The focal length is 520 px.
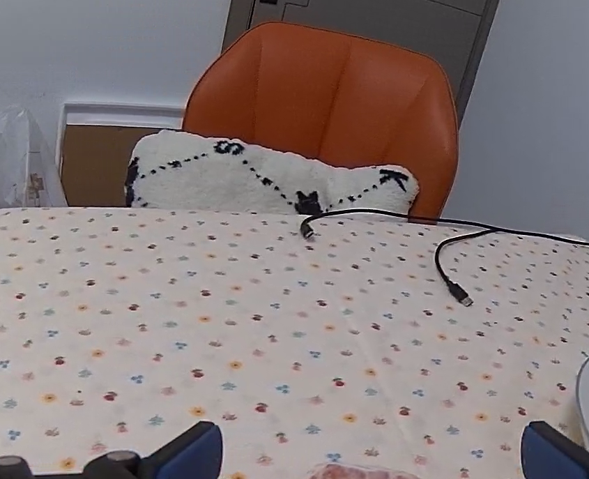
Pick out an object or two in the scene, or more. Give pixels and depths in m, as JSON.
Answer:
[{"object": "tabletop", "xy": [171, 314], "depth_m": 0.352}]

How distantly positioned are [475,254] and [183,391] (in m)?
0.351

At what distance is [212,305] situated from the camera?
14.48 inches

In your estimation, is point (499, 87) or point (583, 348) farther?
point (499, 87)

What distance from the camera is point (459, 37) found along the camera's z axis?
1652mm

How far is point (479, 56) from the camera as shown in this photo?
5.532ft

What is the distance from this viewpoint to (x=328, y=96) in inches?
35.82

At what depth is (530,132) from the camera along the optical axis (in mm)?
1411

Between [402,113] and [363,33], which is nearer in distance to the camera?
[402,113]

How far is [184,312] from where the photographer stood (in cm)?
35.4

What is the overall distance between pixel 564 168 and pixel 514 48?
0.493 metres

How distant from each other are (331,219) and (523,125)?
3.847 feet

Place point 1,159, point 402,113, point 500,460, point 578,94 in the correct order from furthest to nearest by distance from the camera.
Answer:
point 1,159 > point 578,94 > point 402,113 > point 500,460

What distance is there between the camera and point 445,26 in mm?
1625

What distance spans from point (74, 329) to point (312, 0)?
4.777ft

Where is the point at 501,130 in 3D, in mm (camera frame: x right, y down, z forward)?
(651, -365, 1554)

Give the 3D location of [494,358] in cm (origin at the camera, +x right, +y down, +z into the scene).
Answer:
(14.9, 8.7, 36.0)

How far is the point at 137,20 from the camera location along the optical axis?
1.448 metres
